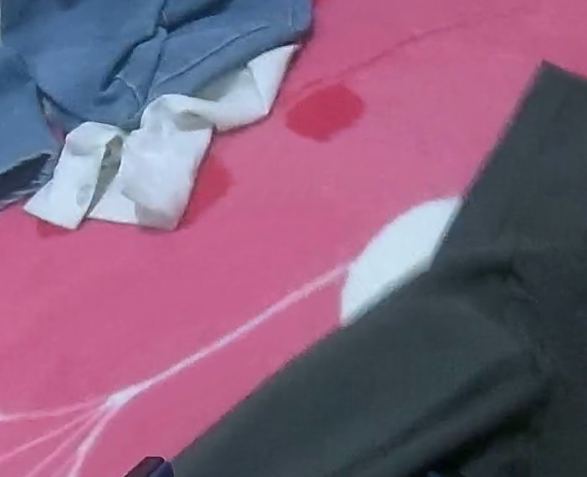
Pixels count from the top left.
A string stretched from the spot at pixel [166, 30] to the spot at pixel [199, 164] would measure 6 inches.
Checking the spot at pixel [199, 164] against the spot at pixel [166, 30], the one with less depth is the spot at pixel [199, 164].
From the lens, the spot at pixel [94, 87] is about 15 inches away.
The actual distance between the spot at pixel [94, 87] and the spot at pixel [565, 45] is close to 12 inches.
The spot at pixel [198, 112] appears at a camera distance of 14 inches.
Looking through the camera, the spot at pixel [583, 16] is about 15 inches away.
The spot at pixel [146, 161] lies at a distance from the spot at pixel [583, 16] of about 12 inches.
